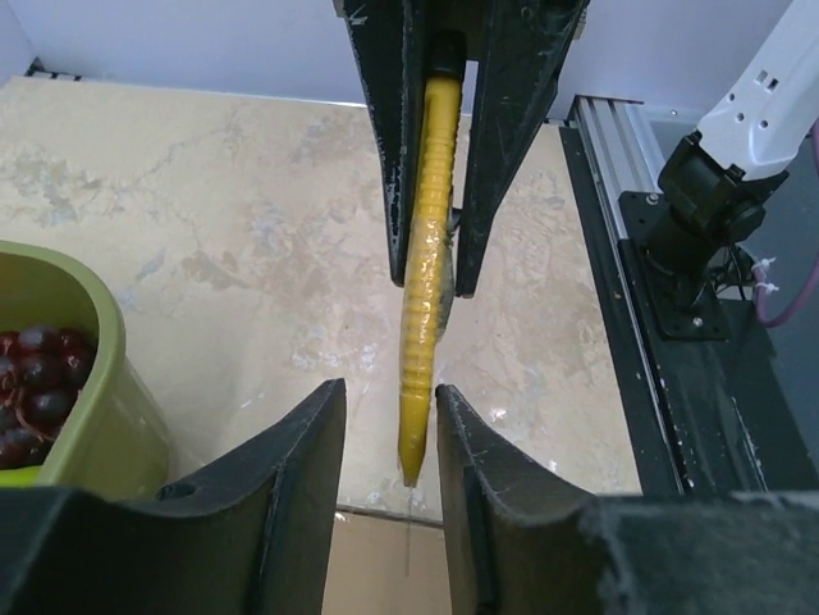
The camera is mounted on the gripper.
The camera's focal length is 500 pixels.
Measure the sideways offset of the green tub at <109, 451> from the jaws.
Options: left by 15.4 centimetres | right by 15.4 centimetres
left by 15.4 centimetres
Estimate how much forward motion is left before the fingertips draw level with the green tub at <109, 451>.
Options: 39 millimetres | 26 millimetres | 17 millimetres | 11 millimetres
39 millimetres
